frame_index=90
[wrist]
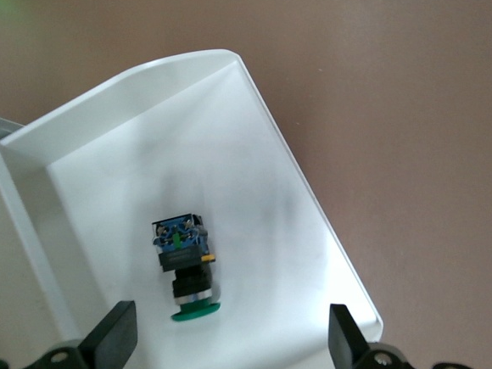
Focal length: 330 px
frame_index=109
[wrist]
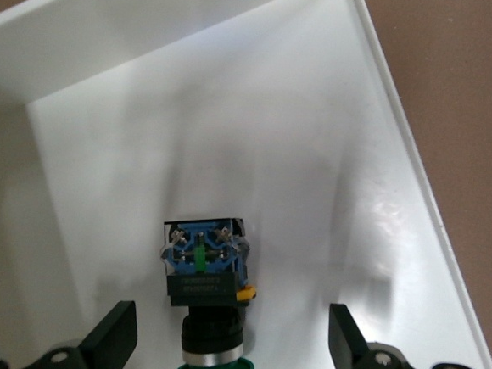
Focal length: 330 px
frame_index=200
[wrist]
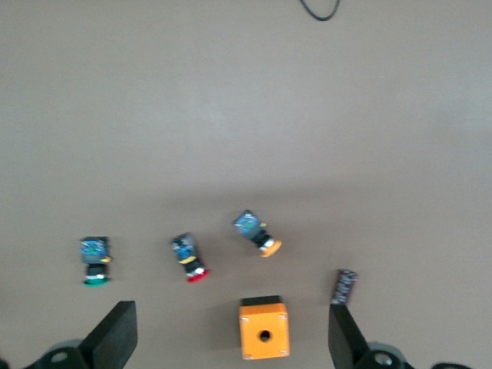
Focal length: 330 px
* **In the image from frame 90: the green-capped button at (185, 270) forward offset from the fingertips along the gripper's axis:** 0.085 m
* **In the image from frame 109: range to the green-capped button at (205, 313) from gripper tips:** 0.019 m
